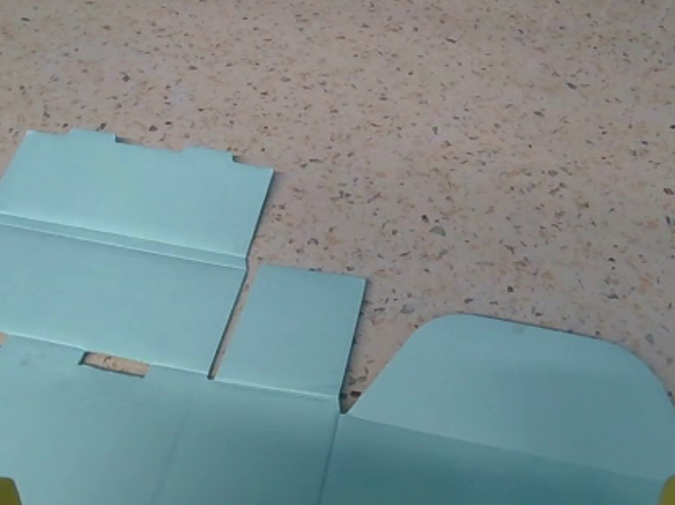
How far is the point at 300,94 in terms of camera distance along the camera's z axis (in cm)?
26.7

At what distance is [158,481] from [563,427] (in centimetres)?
11.1

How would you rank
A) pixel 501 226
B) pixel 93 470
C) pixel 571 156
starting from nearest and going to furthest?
1. pixel 93 470
2. pixel 501 226
3. pixel 571 156

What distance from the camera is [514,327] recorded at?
19.7 centimetres

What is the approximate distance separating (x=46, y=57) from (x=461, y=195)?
0.623ft

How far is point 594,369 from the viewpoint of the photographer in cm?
18.8

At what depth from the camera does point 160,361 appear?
0.185 metres

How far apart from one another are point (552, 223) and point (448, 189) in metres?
0.038

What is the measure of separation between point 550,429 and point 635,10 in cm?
23.8

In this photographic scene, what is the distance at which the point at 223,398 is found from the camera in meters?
0.178

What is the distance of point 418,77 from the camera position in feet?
0.910

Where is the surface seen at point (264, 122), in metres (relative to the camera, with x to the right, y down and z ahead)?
(-0.029, -0.052, 0.255)

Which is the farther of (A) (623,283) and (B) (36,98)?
(B) (36,98)

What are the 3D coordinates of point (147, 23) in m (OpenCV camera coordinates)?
(-0.089, -0.107, 0.298)

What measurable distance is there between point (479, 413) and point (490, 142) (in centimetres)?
11.7

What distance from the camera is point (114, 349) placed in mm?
187

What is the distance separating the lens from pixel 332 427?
6.84 inches

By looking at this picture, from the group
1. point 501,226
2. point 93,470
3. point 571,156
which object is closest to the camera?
point 93,470

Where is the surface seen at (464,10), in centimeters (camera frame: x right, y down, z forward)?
(6.1, -11.7, 31.2)

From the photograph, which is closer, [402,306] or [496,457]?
[496,457]

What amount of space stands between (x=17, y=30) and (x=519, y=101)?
22.8 cm

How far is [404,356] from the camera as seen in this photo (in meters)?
0.189

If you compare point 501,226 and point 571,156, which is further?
point 571,156
